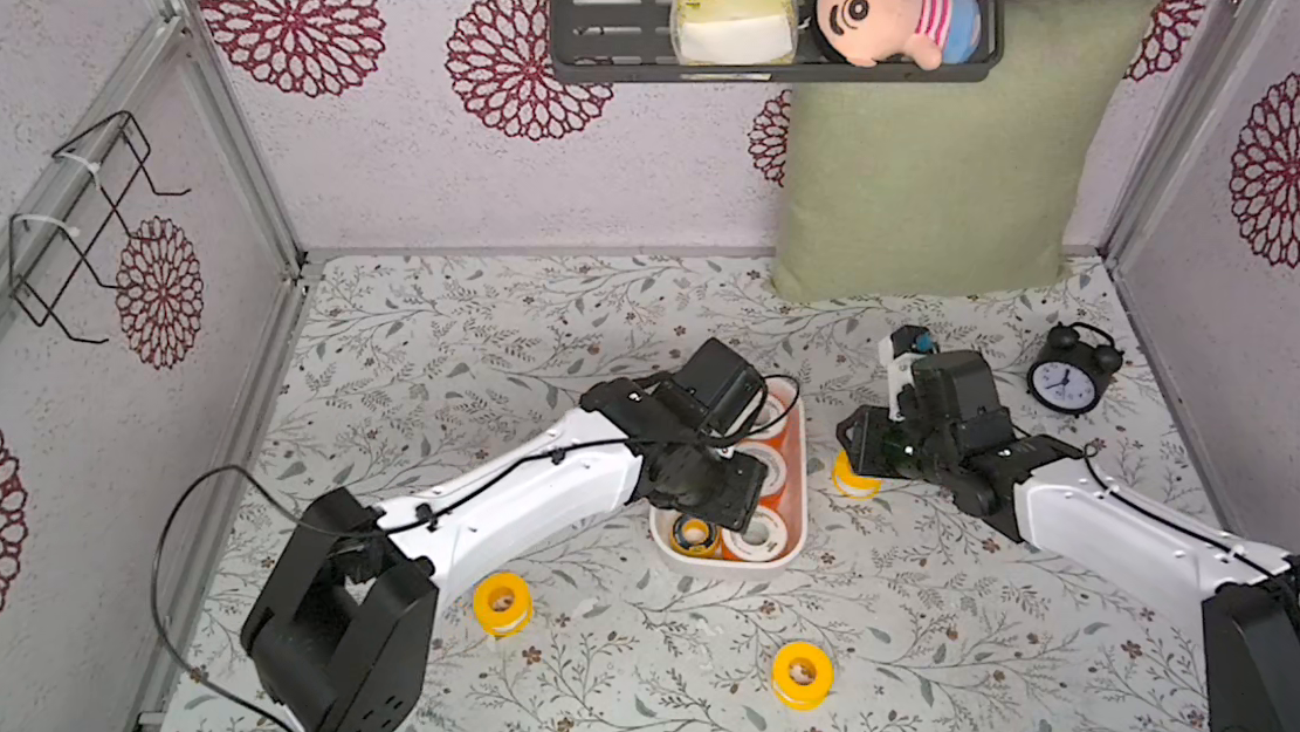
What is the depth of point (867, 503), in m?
0.987
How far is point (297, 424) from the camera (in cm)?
106.2
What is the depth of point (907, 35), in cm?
88.6
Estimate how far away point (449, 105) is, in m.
1.105
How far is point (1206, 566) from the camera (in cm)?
49.7
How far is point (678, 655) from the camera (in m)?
0.884
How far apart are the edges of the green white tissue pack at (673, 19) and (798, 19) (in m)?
0.132
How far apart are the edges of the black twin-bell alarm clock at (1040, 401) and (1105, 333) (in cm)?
10.9
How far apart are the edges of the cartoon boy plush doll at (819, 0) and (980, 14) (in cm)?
16.9
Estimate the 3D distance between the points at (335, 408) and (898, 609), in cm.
70.2
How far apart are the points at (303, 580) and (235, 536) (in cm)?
57.0
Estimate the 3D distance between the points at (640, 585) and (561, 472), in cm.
41.4
